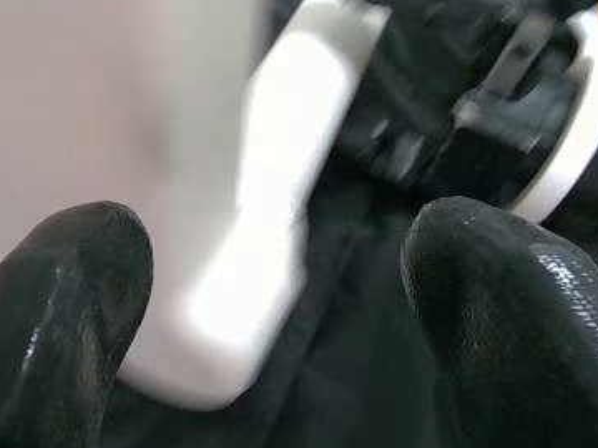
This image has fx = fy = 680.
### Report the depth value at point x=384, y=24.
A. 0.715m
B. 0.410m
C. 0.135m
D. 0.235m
D.

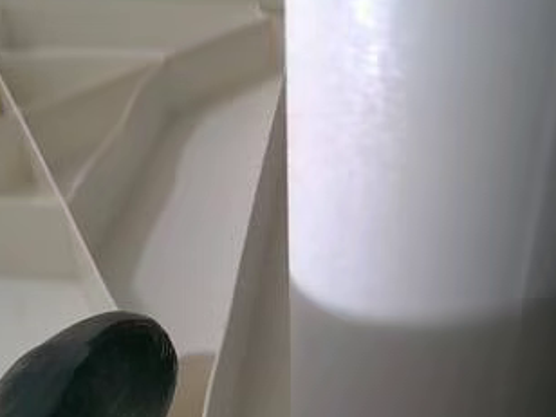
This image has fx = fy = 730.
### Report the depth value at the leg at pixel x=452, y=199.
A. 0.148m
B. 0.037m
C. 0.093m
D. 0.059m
D.

